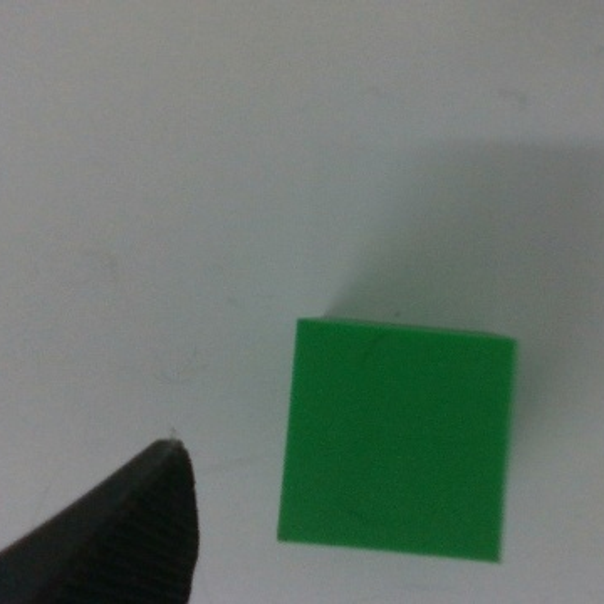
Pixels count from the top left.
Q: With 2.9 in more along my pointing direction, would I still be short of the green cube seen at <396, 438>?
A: no
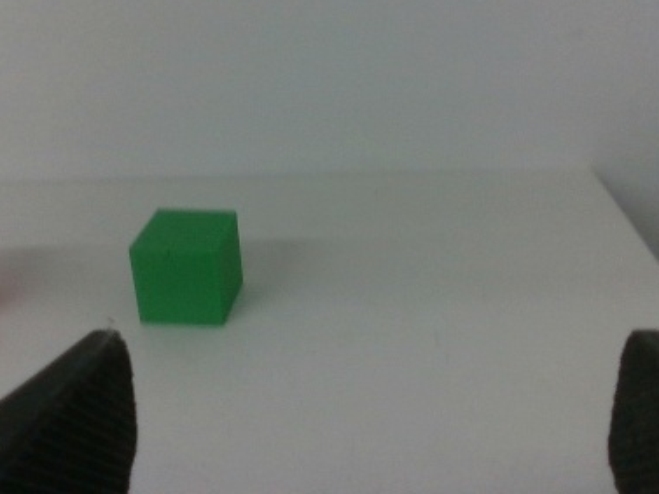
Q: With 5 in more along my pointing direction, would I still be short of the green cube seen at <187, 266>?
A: yes
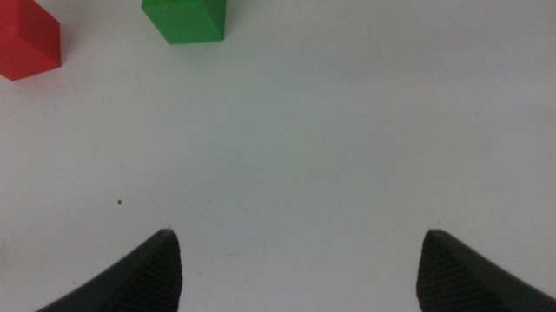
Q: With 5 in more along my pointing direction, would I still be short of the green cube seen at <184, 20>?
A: yes
